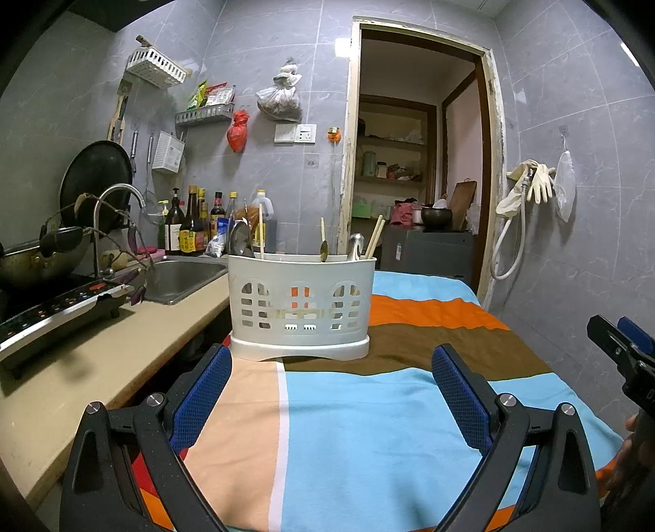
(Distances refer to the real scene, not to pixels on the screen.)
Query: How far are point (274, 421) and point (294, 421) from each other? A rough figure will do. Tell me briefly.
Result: As the crow flies, point (274, 421) to point (294, 421) is 18 mm.
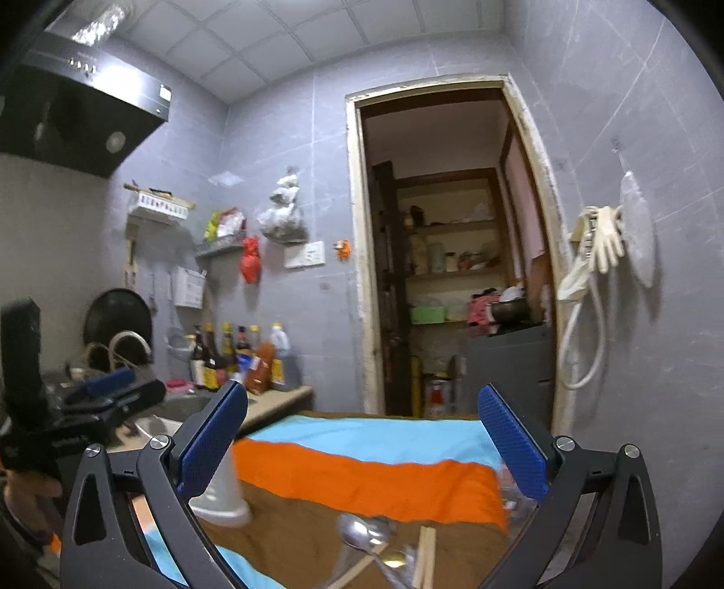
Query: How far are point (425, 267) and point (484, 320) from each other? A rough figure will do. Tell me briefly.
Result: As the crow flies, point (425, 267) to point (484, 320) is 715 mm.
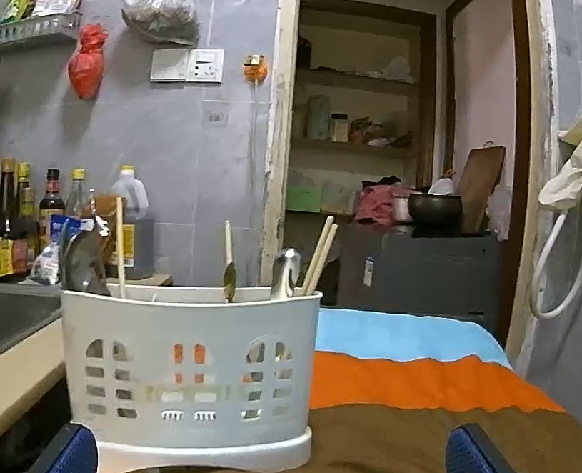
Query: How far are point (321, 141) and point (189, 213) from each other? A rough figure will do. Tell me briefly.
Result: As the crow flies, point (321, 141) to point (189, 213) is 1439 mm.
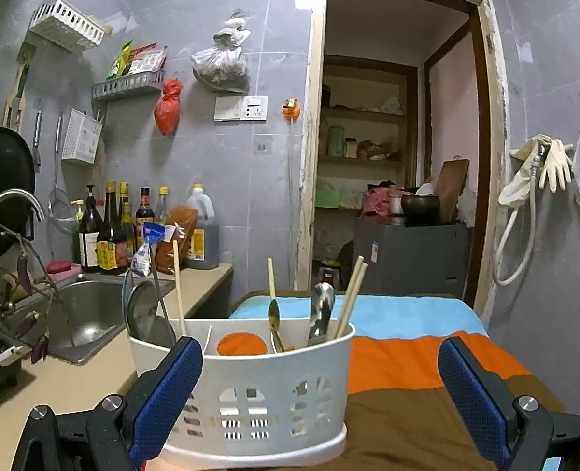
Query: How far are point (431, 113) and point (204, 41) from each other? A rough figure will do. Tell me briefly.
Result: As the crow flies, point (431, 113) to point (204, 41) is 1684 mm.
